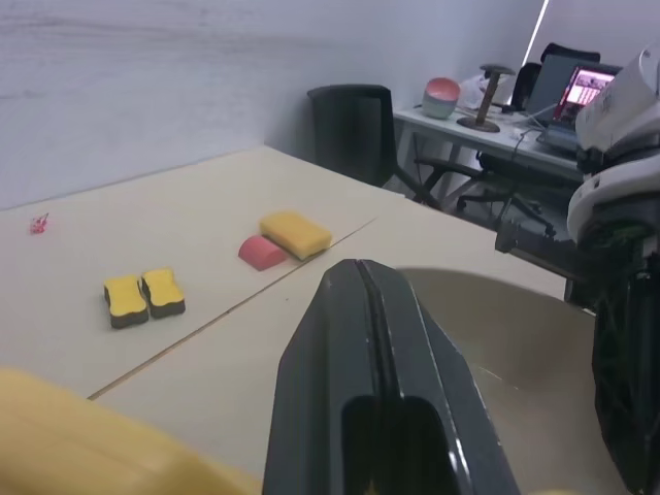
(1) Please give distance of the spot at [138, 371] from the spot at [239, 94].
[A] 113.9 centimetres
[B] 64.6 centimetres
[C] 36.7 centimetres
Solution: B
(2) For this image, is the camera closer to the spot at [239, 94] or not, when compared with the spot at [246, 262]?
[A] No
[B] Yes
Solution: A
(3) When you look at this picture and think about how far things are from the camera, which would you say is nearer, the spot at [135, 333] or the spot at [436, 356]?
[A] the spot at [135, 333]
[B] the spot at [436, 356]
Solution: B
(4) Which is more close to camera, the spot at [138, 371] or the spot at [298, 250]?
[A] the spot at [138, 371]
[B] the spot at [298, 250]
Solution: A
